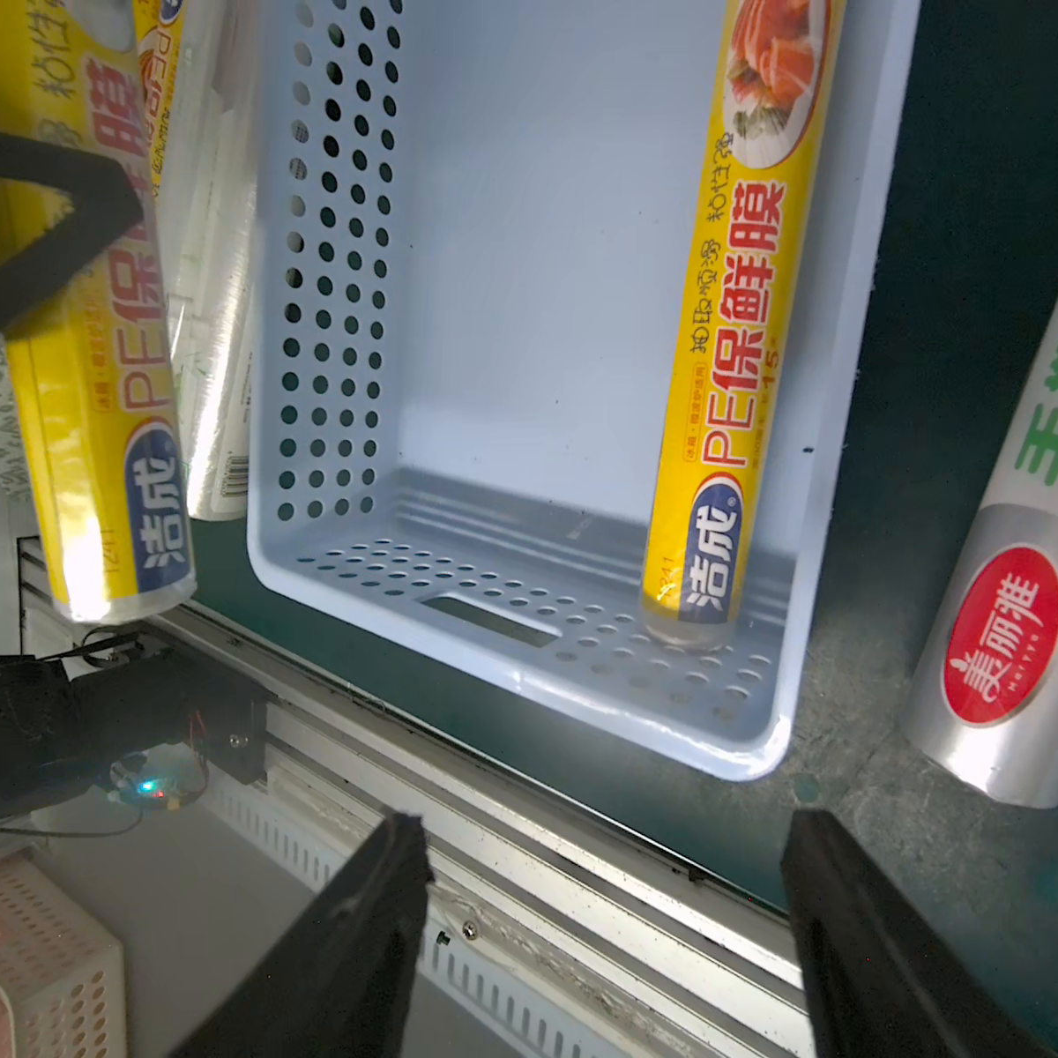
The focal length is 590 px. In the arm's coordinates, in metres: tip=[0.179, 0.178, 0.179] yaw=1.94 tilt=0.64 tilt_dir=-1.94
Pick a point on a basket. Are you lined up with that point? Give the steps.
Basket: at (483, 141)
Where the gripper would land if lowered straight down: (763, 664)
Gap right in the image ≈ -0.149 m
Gap up in the image ≈ 0.215 m
Image right, in the arm's axes = (cos(yaw), sin(yaw)) = (cos(1.94), sin(1.94)) = (-0.361, 0.933)
Image up, in the arm's axes = (-sin(yaw), cos(yaw)) = (-0.933, -0.361)
Move = gap right · image right + gap up · image up = -0.149 · (-0.361, 0.933) + 0.215 · (-0.933, -0.361) = (-0.147, -0.217) m
Target = tip + move = (0.179, 0.178) + (-0.147, -0.217) = (0.032, -0.039) m
Distance to move = √((-0.147)² + (-0.217)²) = 0.262 m
Lined up (within 0.02 m)? 0.262 ≥ 0.02, so no
